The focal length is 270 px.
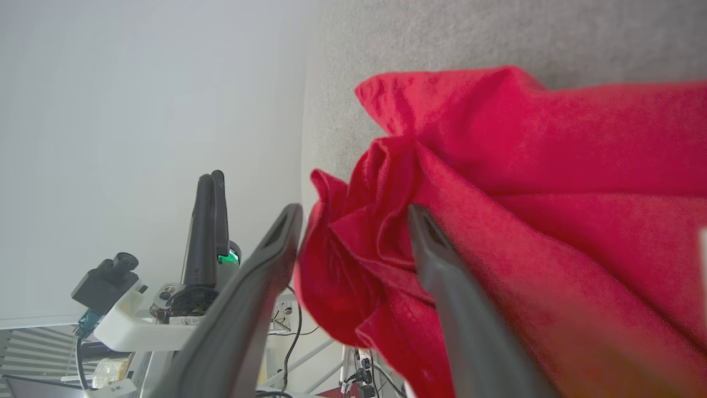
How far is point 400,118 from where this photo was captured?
125 millimetres

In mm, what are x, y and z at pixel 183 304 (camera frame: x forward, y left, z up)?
(199, 126, -81)

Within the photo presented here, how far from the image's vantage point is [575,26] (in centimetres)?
7.9

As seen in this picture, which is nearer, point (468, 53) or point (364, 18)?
point (468, 53)

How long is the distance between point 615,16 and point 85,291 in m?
0.34

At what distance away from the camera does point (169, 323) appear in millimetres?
192

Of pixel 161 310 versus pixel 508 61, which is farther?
pixel 161 310

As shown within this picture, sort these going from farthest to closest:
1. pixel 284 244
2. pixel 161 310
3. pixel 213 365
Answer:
pixel 161 310 → pixel 284 244 → pixel 213 365

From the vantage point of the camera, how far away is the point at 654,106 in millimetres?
60

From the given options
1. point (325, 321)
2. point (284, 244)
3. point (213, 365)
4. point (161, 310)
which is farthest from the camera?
point (161, 310)

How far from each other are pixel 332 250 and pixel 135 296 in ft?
0.68

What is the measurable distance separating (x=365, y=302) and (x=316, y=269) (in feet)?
0.08

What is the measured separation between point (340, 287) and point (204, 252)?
0.14 m

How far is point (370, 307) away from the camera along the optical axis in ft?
0.38

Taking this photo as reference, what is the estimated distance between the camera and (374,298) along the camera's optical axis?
0.386 feet

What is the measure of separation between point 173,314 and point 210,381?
18.5 cm

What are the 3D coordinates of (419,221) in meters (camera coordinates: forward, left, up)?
(0.097, -0.024, -0.009)

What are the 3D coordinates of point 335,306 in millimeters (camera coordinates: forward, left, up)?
(115, 7, -47)

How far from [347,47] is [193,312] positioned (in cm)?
25.8

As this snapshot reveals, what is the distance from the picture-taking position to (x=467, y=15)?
0.389 ft

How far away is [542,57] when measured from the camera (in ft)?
0.29

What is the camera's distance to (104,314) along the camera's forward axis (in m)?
0.20

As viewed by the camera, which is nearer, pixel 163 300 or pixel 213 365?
pixel 213 365
